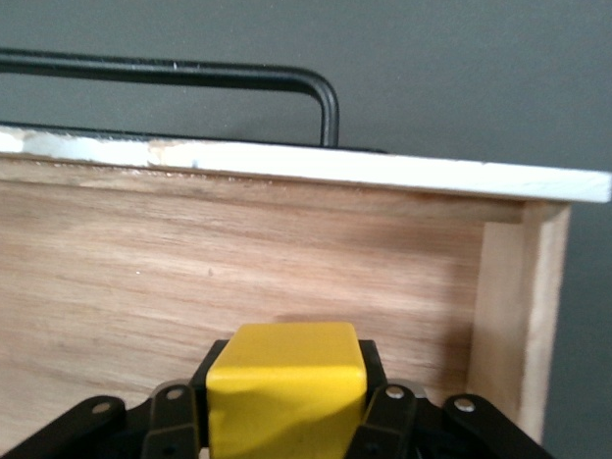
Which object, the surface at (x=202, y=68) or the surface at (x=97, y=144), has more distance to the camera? The surface at (x=202, y=68)
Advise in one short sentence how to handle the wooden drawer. Hook or grip the bar handle and move the drawer slowly and straight, without tilting it.
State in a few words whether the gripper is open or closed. Closed around the yellow block
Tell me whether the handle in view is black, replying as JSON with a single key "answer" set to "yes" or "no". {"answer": "yes"}
